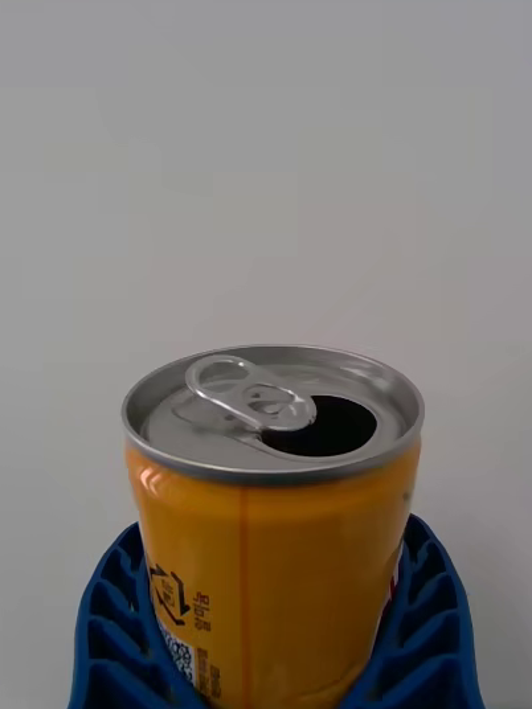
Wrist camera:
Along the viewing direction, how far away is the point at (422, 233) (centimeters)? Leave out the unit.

16.8

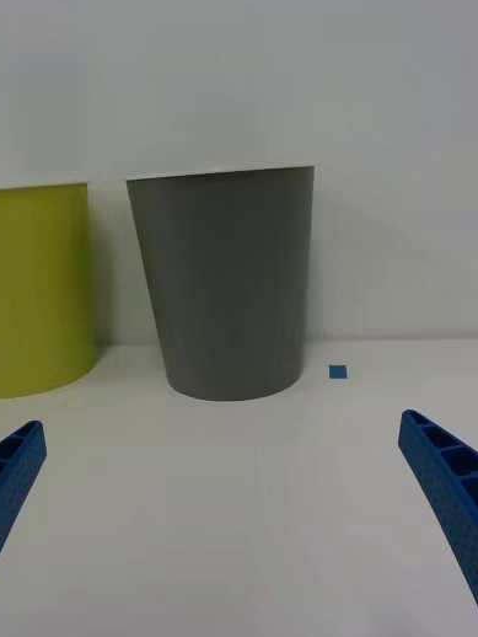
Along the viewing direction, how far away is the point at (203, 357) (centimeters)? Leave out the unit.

48.6

